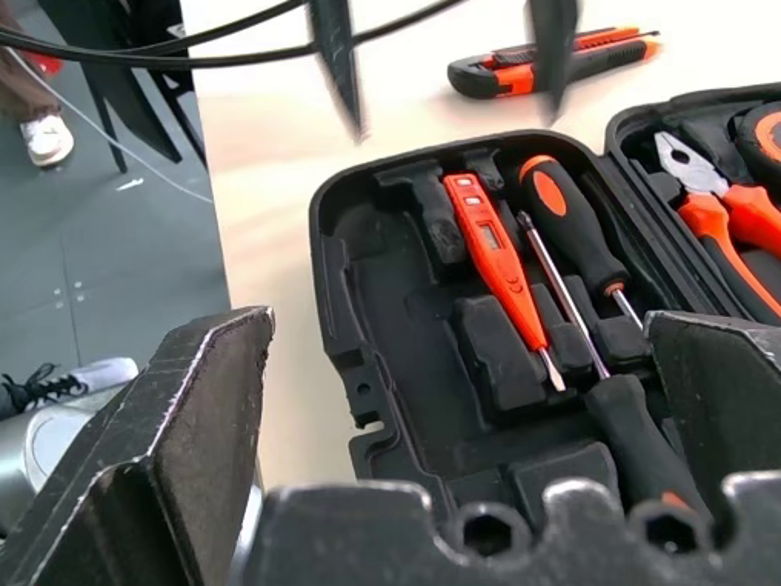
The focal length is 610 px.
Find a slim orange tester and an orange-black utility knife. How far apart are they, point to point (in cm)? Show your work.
Slim orange tester: pixel (489, 243), depth ≈ 26.3 cm
Orange-black utility knife: pixel (514, 79), depth ≈ 36.0 cm
Difference in the image plane ≈ 11.0 cm
Depth difference = 36.0 - 26.3 = 9.7 cm
Straight-line distance = √(difference in the image plane² + depth difference²) = √(11.0² + 9.7²) = 14.7 cm
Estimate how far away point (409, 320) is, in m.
0.26
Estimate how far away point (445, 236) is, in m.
0.27
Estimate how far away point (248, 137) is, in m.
0.36
